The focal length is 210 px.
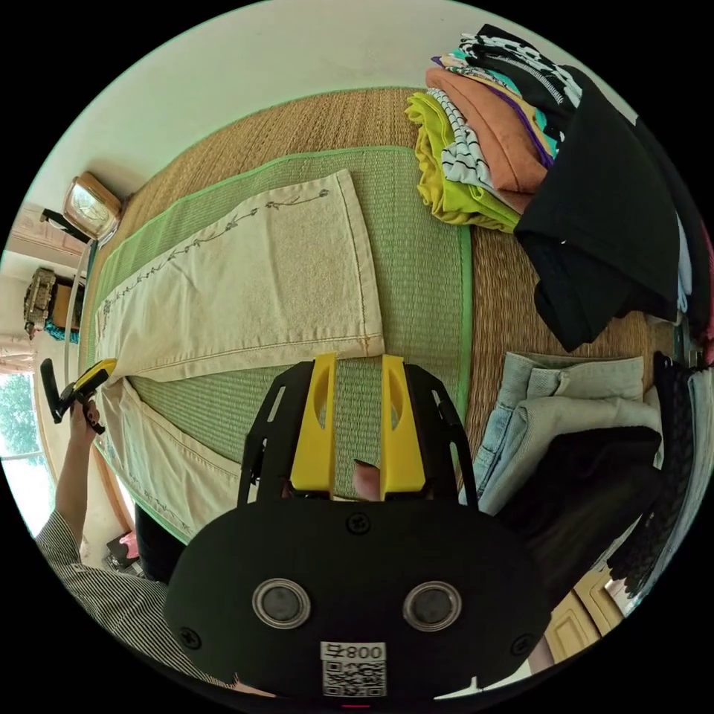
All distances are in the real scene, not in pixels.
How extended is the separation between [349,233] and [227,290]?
12.8 cm

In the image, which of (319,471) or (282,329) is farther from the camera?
(282,329)

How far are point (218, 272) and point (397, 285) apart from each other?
182 mm

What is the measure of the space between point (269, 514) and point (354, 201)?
21.6 centimetres

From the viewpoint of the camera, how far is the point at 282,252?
16.5 centimetres

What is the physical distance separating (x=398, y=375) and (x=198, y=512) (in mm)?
300

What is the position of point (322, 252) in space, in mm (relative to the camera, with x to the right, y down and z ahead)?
(-30, -94, 160)

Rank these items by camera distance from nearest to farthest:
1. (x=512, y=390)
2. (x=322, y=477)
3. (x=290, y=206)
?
1. (x=322, y=477)
2. (x=512, y=390)
3. (x=290, y=206)

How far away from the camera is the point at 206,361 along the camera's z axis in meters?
0.179

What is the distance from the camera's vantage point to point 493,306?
14.2 cm

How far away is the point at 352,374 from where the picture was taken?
0.156 meters

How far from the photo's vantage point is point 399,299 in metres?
0.151

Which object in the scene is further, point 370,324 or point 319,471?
point 370,324

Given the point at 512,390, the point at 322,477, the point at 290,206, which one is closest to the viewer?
the point at 322,477

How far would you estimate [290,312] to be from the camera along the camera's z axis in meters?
0.163

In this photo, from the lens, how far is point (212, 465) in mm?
172

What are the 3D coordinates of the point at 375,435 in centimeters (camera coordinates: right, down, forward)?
(1.3, 5.3, 15.3)

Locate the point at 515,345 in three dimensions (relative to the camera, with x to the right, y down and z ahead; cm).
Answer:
(12.5, -1.5, 13.9)

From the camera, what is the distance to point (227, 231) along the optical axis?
180 mm

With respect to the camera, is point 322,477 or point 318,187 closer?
point 322,477

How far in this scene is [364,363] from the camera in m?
0.155

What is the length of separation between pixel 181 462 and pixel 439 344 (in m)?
0.303

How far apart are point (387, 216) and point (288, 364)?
14.9 cm
